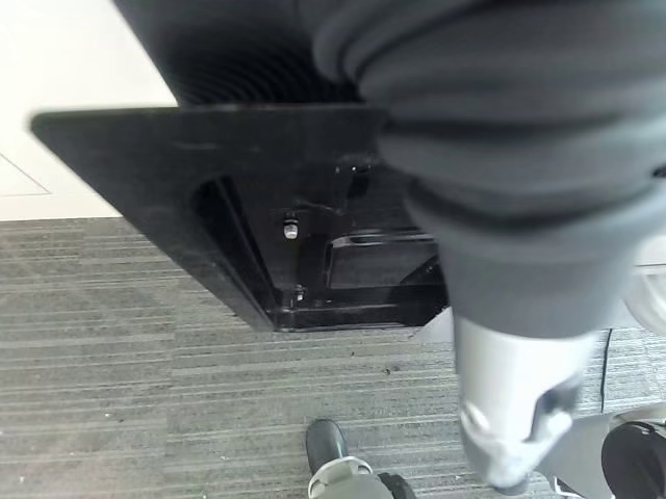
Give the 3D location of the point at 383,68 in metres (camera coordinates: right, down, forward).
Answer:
(0.008, -0.038, 0.062)

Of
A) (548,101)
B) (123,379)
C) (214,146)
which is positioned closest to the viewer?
(548,101)

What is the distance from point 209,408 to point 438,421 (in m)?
0.432

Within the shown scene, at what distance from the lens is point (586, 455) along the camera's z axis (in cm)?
34.9

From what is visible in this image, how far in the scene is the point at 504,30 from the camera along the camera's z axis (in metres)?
0.051

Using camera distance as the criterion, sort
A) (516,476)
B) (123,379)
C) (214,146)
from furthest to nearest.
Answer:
(123,379) → (516,476) → (214,146)

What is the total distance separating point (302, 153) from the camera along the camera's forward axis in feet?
0.258

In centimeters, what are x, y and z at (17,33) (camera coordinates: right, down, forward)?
(-36.2, -26.1, 35.4)

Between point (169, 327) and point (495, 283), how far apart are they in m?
0.695

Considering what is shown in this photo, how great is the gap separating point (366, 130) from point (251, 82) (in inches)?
1.22

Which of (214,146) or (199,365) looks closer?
(214,146)

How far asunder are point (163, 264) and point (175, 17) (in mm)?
715

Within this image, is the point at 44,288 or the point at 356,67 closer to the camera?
the point at 356,67

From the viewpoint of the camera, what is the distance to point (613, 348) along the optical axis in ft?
2.274

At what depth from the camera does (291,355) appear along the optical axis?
64.6 centimetres

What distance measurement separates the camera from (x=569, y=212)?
6.7 centimetres

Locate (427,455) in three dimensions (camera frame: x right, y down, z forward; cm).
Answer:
(16.1, 35.0, 60.5)

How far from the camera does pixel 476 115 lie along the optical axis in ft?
0.198

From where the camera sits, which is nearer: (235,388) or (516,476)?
(516,476)

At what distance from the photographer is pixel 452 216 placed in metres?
0.072

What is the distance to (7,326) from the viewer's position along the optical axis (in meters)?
0.630

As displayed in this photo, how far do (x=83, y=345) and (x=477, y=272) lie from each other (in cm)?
77.6

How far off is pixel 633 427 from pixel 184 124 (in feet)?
1.336
